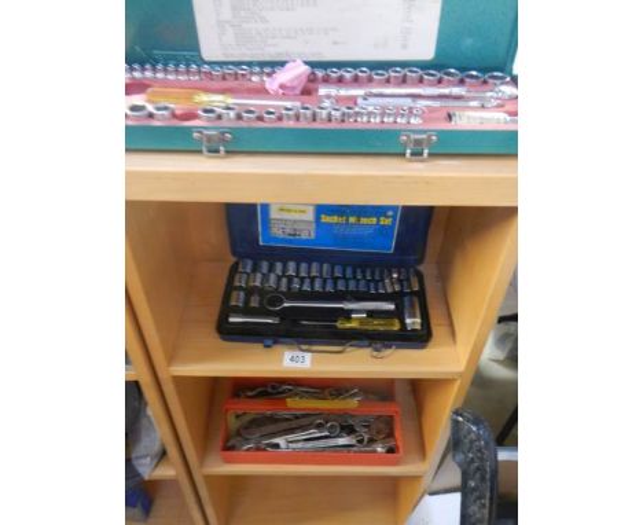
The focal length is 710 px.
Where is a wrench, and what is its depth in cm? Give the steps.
Location: (426, 102)
Opposite edges: (357, 101), (503, 103)
Size in pixels = √((503 − 357)² + (103 − 101)²) = 146 px
Real size ≈ 16.9 cm
Depth = focal length × real size ÷ size in pixels = 710 × 16.9 ÷ 146 = 82.2 cm
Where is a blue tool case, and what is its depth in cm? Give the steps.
Location: (327, 275)
Opposite edges: (228, 275), (421, 275)
Size in pixels = 421 − 228 = 193 px
Real size ≈ 30.4 cm
Depth = focal length × real size ÷ size in pixels = 710 × 30.4 ÷ 193 = 111.8 cm
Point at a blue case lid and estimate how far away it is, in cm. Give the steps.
Location: (331, 234)
Opposite edges: (230, 231), (425, 234)
Size in pixels = √((425 − 230)² + (234 − 231)²) = 195 px
Real size ≈ 31.3 cm
Depth = focal length × real size ÷ size in pixels = 710 × 31.3 ÷ 195 = 114.0 cm
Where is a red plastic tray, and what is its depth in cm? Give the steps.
Location: (290, 408)
Opposite edges: (223, 423), (400, 428)
Size in pixels = √((400 − 223)² + (428 − 423)²) = 177 px
Real size ≈ 30.6 cm
Depth = focal length × real size ÷ size in pixels = 710 × 30.6 ÷ 177 = 122.7 cm
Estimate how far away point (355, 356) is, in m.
1.056
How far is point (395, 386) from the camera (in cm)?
134.5
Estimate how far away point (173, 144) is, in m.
0.802
